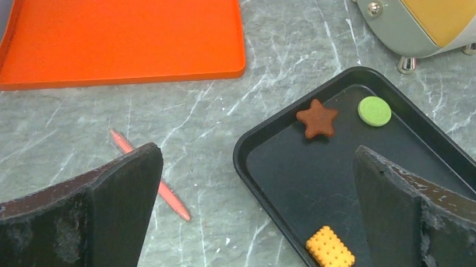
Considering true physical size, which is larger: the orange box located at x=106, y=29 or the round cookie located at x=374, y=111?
the orange box
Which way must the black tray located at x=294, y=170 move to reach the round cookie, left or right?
right
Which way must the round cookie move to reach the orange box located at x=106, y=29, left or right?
left
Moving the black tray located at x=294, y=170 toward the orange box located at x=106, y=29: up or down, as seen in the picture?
up
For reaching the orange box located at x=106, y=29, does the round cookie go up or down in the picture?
up
